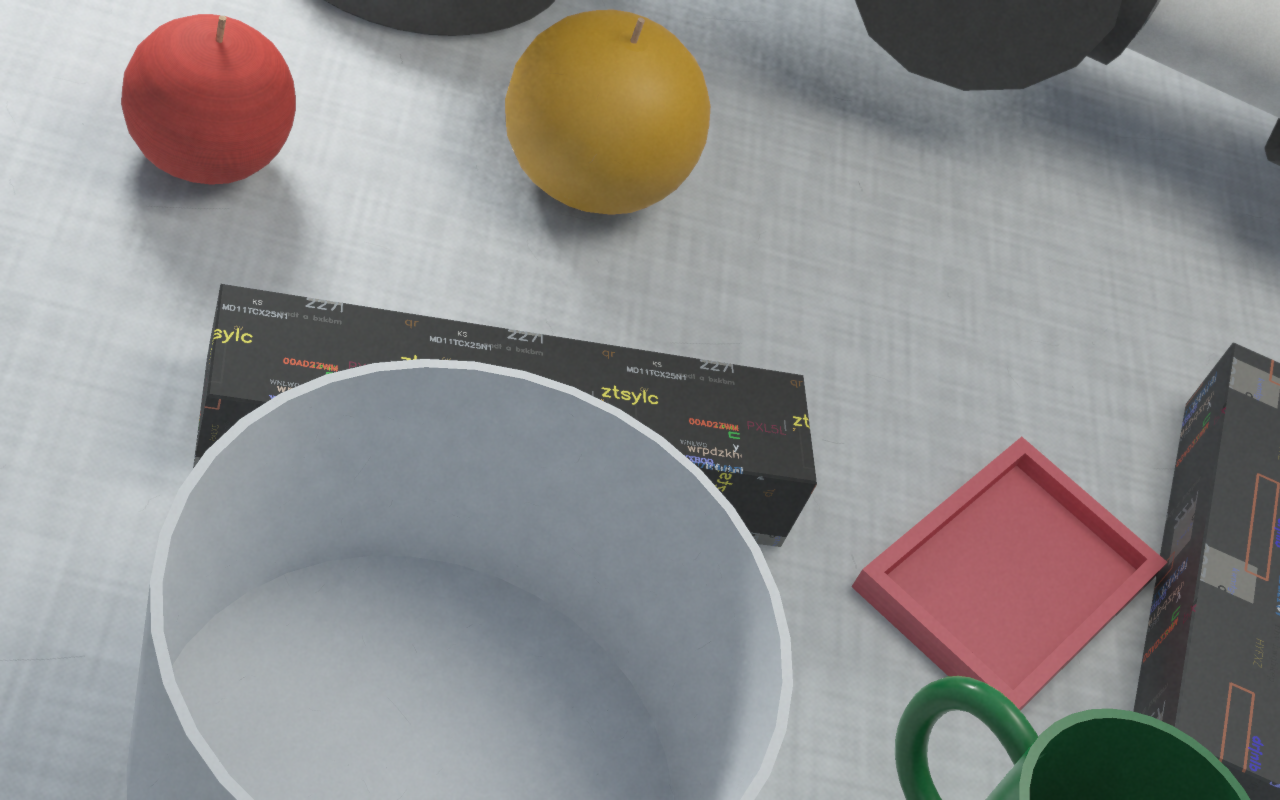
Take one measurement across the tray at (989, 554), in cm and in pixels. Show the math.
Physical size ≈ 6.9 cm
Endpoints: (940, 505), (1082, 647)
Apparent size = √((1082 - 940)² + (647 - 505)²) = 201 px
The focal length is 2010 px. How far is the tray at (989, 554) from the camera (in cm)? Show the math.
Distance from the camera = focal length · physical size / apparent size = 2010 · 6.9 / 201 = 69.0 cm
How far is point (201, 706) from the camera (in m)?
0.584
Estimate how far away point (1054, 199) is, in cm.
85.2
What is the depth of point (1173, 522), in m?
0.737
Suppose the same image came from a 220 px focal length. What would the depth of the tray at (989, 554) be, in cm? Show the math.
Distance from the camera = focal length · physical size / apparent size = 220 · 6.9 / 201 = 7.6 cm
